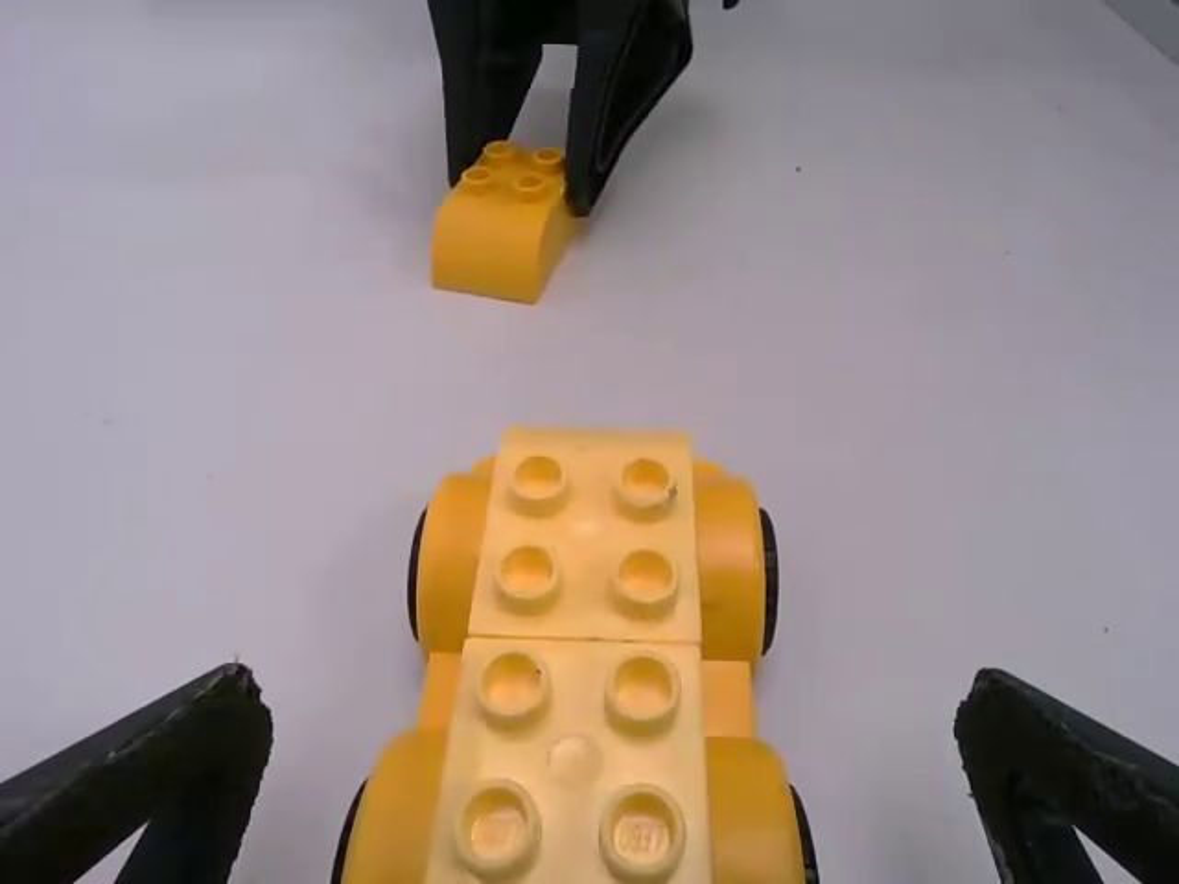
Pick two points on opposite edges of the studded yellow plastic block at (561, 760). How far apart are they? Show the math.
Actual span ≈ 3.1 cm
Opposite edges: (446, 760), (704, 760)
Span in pixels = 704 - 446 = 258 px
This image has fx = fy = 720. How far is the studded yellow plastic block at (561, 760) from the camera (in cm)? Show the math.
Distance from the camera = focal length · actual span / span in pixels = 720 · 3.1 / 258 = 8.7 cm
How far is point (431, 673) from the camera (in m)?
0.11
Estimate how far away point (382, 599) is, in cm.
14.4
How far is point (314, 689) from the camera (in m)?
0.13
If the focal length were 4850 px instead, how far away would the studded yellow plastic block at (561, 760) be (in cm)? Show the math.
Distance from the camera = focal length · actual span / span in pixels = 4850 · 3.1 / 258 = 58.3 cm
